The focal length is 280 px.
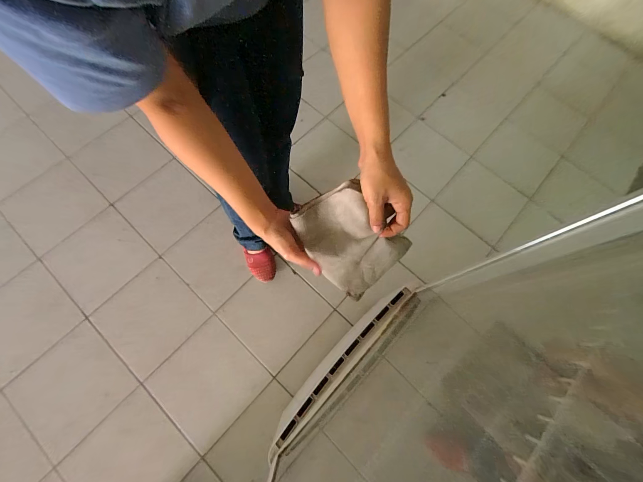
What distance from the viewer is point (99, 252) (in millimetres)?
1054

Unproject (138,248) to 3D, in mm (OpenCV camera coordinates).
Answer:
(-693, 28, 1073)

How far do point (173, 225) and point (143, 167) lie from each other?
298 mm

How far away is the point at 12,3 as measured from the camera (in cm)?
17.0

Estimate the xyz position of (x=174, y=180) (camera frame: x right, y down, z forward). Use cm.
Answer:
(-59.8, -24.8, 115.6)

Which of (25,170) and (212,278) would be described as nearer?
(212,278)

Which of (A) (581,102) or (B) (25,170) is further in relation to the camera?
(A) (581,102)

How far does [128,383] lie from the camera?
0.960m

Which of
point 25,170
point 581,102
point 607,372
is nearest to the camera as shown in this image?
point 607,372

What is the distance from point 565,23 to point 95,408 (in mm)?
2761

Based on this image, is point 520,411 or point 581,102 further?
point 581,102

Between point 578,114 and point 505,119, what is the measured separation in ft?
1.051

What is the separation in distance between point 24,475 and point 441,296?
1.284 m

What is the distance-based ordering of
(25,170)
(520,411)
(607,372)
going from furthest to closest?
(25,170)
(520,411)
(607,372)

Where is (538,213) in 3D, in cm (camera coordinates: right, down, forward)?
(91.7, -11.5, 119.7)

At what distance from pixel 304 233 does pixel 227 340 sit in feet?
2.379

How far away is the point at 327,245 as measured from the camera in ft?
1.465

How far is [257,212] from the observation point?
444mm

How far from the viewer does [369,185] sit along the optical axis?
384 millimetres

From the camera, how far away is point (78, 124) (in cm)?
122.3

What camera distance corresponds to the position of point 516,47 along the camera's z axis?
156.5 cm

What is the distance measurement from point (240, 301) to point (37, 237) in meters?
0.832

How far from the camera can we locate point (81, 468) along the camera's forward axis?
2.808 ft
